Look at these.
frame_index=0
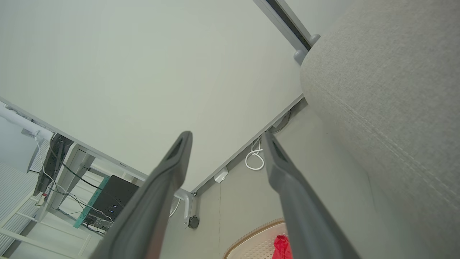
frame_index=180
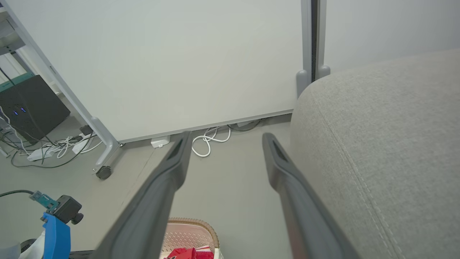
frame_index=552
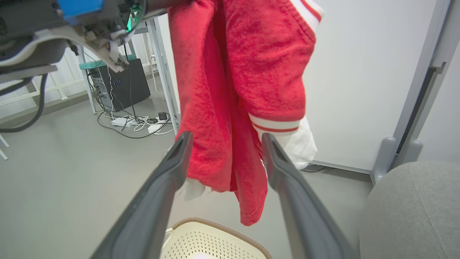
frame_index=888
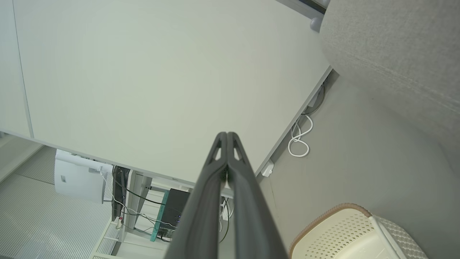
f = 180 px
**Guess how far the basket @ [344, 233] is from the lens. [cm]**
about 43.9 centimetres

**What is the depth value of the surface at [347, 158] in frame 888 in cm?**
about 58.3 centimetres

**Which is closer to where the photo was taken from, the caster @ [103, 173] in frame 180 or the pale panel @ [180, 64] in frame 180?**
the pale panel

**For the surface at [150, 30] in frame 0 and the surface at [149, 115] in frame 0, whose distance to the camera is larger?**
the surface at [149, 115] in frame 0

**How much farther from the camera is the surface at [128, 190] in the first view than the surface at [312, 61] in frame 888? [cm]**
137.0 centimetres

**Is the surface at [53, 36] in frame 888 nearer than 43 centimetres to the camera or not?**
no

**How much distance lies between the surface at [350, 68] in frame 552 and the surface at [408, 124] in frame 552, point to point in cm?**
about 28.1 centimetres

